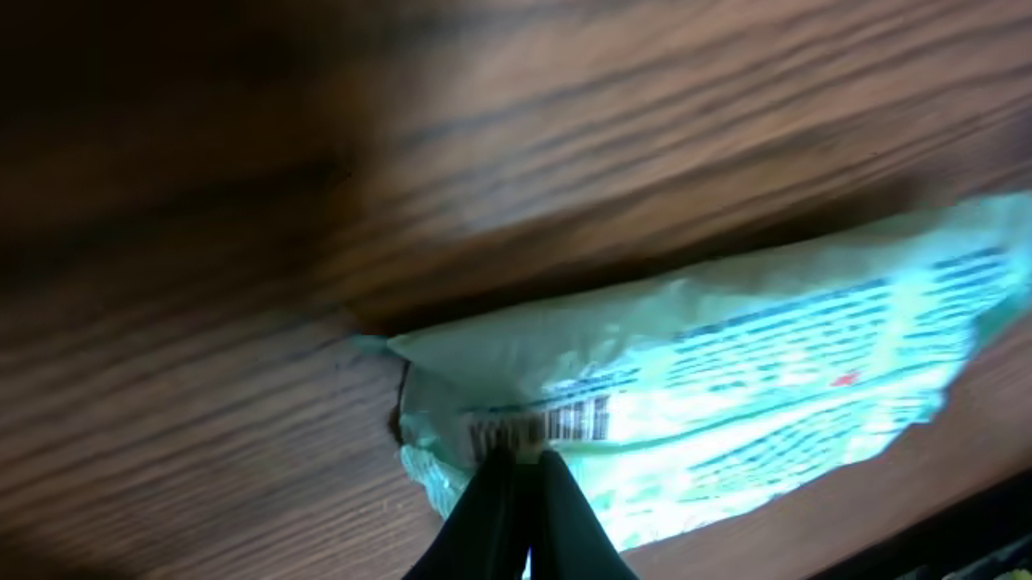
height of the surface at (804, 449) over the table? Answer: ~2.5 centimetres
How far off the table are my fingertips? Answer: ~1.7 centimetres
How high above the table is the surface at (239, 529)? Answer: ~0.0 centimetres
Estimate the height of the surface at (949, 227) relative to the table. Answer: ~1.7 centimetres
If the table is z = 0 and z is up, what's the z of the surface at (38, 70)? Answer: ~0.0 centimetres
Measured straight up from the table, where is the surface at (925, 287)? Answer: ~2.2 centimetres
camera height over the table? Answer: ~6.6 centimetres
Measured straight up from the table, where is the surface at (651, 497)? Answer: ~2.3 centimetres
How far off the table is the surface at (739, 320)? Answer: ~1.7 centimetres
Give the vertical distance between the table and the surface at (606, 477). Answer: ~2.1 centimetres
